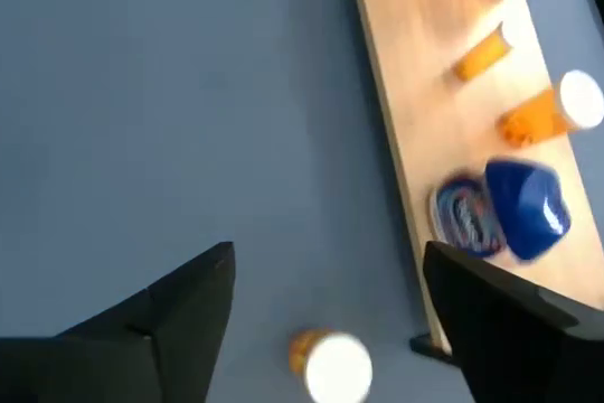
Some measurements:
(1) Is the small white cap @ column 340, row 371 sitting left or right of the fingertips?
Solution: Right
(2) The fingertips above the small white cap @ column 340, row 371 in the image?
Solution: Yes
